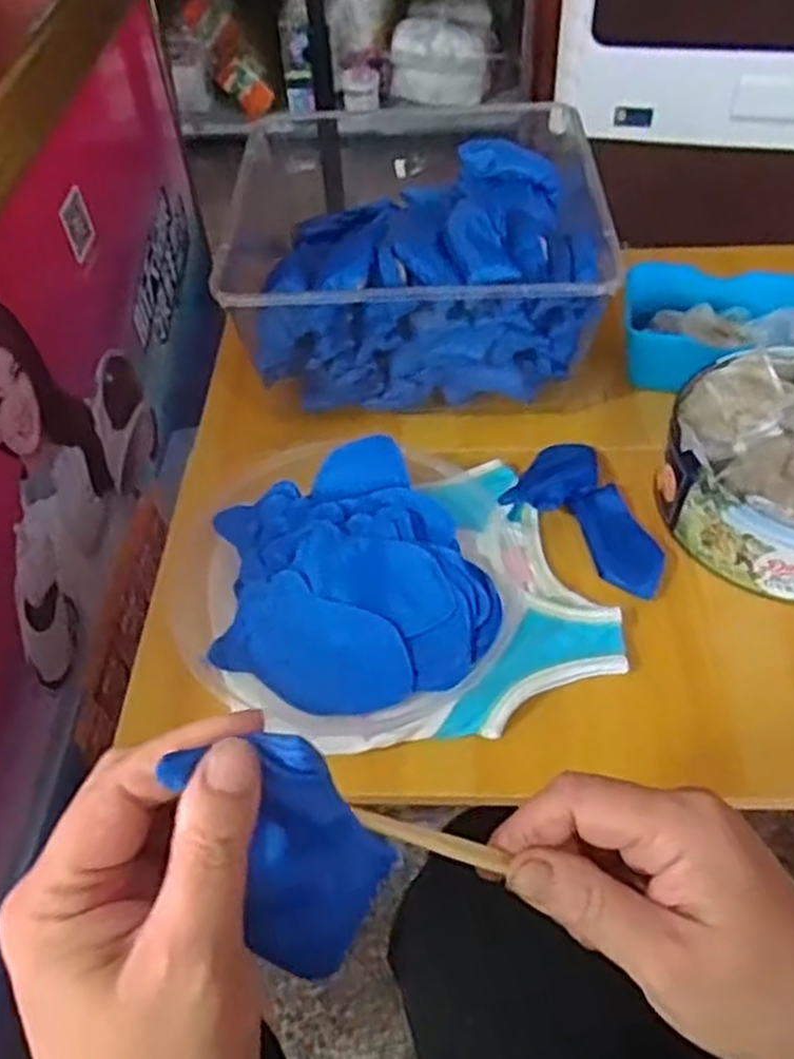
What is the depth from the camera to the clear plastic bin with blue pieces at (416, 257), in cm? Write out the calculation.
Edge pixels: (212, 265), (622, 265)
Real size across the line of sight ≈ 35.8 cm
Size in pixels = 622 - 212 = 410 px
Focal length ≈ 820 px
Distance from the camera = focal length × real size / size in pixels = 820 × 35.8 / 410 = 71.6 cm
